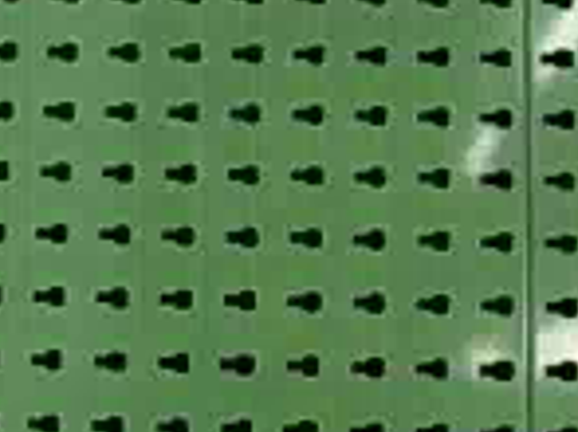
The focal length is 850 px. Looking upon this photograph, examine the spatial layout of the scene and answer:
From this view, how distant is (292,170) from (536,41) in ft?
0.734

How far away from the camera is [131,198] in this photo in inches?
26.88

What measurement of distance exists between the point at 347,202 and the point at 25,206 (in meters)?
0.259

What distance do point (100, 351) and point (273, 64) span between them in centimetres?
26.9

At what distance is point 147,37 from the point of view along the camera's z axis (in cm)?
71.0

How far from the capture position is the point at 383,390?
0.651 metres

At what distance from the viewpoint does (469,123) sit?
0.694 meters

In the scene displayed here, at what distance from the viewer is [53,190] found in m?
0.684

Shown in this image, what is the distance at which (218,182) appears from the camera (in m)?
0.685

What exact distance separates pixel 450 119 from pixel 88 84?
0.294m

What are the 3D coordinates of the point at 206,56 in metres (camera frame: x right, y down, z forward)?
(-0.068, -0.128, 0.706)

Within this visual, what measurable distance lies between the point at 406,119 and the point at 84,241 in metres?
0.276

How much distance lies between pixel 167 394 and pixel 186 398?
0.052 feet

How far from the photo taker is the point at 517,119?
69.4cm

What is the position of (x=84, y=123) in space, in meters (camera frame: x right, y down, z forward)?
(-0.166, -0.073, 0.696)

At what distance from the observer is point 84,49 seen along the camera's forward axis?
0.708 metres

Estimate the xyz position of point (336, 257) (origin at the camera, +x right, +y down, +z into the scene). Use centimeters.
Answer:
(3.7, 3.4, 67.2)

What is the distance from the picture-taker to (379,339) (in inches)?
25.94
